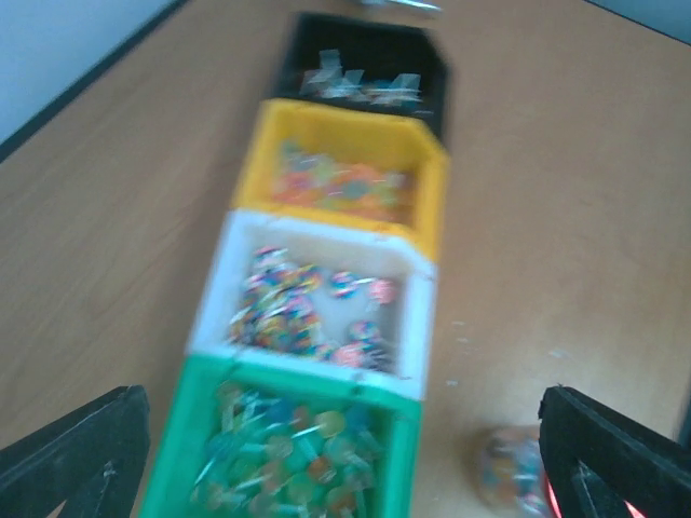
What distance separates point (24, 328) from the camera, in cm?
38.3 cm
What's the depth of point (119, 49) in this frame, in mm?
525 mm
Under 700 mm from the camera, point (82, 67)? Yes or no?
yes
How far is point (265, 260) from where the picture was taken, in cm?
38.4 cm
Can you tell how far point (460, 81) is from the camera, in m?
0.514 m
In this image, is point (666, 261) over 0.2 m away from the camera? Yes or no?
yes
